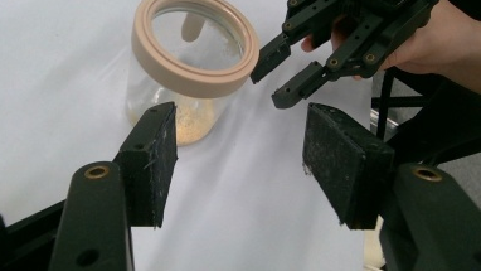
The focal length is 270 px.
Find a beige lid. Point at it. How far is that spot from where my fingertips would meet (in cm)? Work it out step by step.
Where the fingertips would meet: at (238, 124), depth ≈ 11.2 cm
Beige lid: at (197, 82), depth ≈ 15.2 cm
Ahead = object depth − fingertip depth = 15.2 − 11.2 = 4.0 cm
Right of the fingertips ≈ -1.9 cm
Down from the fingertips ≈ -2.3 cm
Total distance = √(ahead² + right² + down²) = √(4.0² + (-1.9)² + (-2.3)²) = 5.0 cm
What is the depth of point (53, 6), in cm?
25.2
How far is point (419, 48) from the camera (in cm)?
22.4
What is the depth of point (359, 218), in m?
0.07
